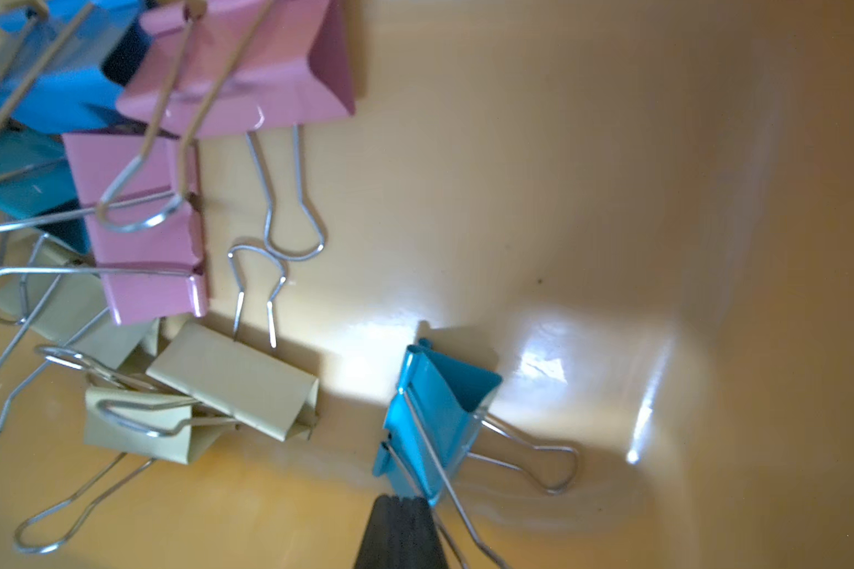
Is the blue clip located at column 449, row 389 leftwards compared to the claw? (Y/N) N
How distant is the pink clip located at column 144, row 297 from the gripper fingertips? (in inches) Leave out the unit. 3.8
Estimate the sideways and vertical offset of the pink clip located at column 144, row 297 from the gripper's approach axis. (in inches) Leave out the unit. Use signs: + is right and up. (-3.1, 1.5)
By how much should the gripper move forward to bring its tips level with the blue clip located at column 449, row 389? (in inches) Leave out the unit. 0.7
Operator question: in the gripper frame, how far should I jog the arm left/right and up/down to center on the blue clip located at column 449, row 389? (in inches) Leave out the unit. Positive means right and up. (0.6, 1.0)
